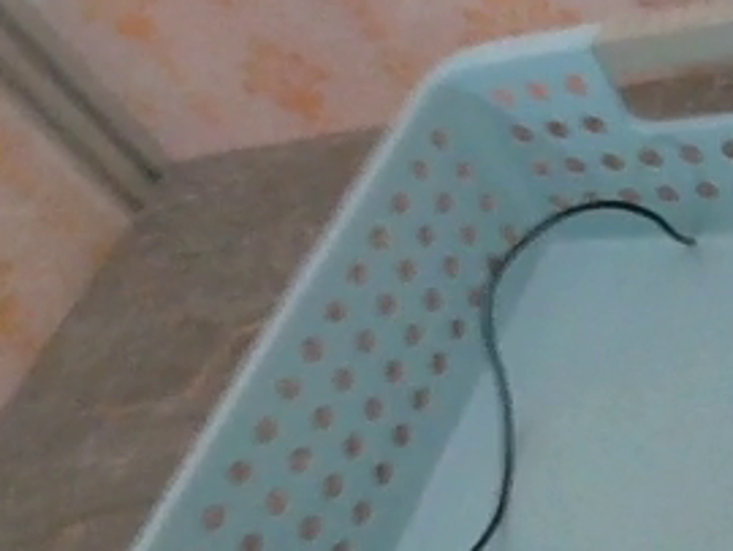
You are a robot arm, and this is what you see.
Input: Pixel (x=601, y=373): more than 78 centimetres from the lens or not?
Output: No.
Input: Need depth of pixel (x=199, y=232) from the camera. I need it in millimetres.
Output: 581 millimetres.
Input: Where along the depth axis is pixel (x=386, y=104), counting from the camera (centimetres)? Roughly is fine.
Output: 54 centimetres.
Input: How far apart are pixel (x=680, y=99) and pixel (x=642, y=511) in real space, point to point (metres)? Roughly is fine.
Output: 0.13 metres.
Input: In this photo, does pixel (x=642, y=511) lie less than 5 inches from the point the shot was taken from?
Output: No.
